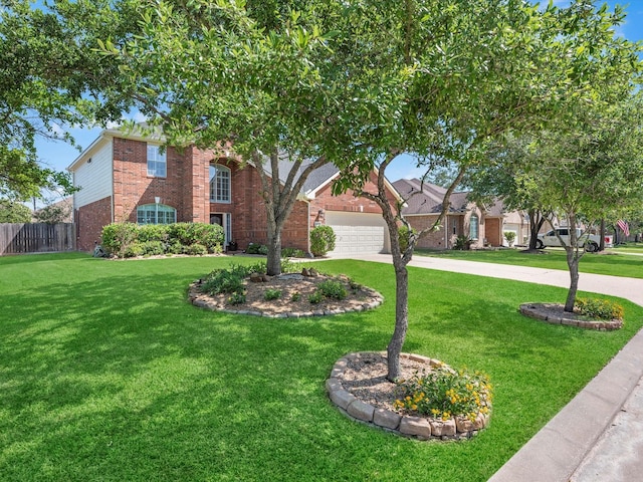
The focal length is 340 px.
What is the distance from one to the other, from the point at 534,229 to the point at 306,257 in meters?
17.1

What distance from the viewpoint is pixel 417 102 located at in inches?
124

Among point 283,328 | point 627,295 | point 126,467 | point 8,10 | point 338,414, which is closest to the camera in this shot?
point 126,467

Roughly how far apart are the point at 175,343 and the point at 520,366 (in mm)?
4540

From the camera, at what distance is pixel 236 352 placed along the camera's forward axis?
447 centimetres

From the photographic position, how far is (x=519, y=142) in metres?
6.86

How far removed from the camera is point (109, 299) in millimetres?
7078

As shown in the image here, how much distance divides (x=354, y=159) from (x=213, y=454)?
2545 millimetres

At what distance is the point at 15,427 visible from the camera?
2844 millimetres

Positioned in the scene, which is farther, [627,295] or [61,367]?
[627,295]

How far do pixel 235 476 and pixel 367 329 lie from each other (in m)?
3.49

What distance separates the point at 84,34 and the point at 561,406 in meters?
9.31

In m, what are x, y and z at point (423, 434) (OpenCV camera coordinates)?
(0.84, 1.59, 2.83)

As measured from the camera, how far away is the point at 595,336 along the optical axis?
559cm

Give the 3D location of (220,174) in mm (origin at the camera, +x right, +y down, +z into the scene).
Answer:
(-5897, -3902, 20125)

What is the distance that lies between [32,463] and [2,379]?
1.88 meters

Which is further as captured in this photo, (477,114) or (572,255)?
(572,255)

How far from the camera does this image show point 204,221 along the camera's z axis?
59.3ft

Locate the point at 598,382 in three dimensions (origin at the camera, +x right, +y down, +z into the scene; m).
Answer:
(3.19, 1.63, 3.97)

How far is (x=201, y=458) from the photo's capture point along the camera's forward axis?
8.21 feet

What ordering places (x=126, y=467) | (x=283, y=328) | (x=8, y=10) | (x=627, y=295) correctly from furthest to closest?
(x=627, y=295) > (x=8, y=10) > (x=283, y=328) > (x=126, y=467)

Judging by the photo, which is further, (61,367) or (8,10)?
(8,10)

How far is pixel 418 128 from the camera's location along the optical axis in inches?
127
